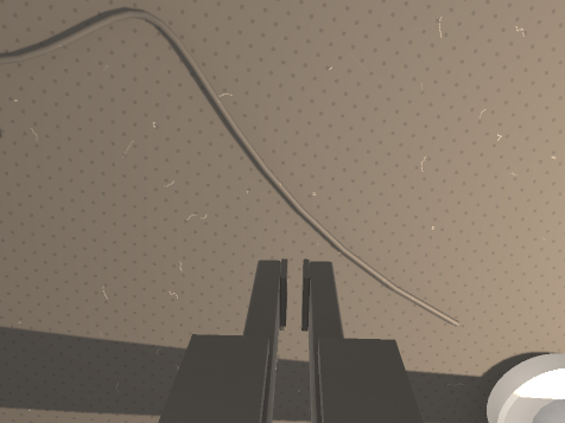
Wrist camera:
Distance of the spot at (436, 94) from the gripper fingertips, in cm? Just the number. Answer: 16.4
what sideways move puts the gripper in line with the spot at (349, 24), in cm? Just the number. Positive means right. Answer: 2.9
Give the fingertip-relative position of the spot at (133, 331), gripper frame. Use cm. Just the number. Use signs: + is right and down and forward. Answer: -11.4, 10.2, 11.6
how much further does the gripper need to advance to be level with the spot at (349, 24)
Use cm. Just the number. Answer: 12.9
